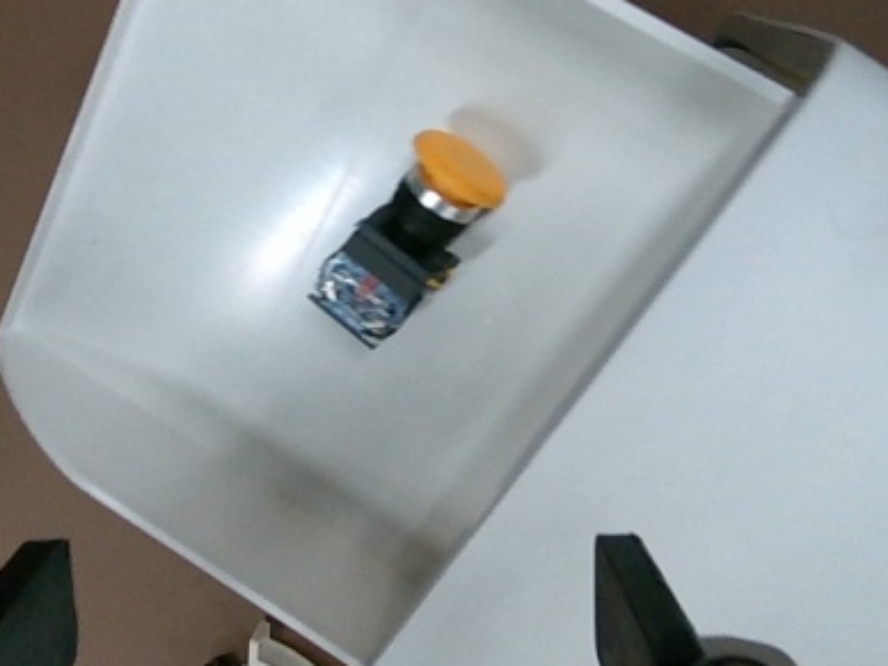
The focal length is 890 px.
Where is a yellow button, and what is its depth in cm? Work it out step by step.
Pixel: (461, 170)
Edge pixels: (415, 138), (499, 205)
Span in the image = √((499 − 415)² + (205 − 138)²) = 107 px
Actual span ≈ 3.8 cm
Distance from the camera = focal length × actual span ÷ span in the image = 890 × 3.8 ÷ 107 = 31.6 cm
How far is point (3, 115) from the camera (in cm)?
62.4
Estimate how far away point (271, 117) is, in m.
0.356
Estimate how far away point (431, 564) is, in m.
0.384
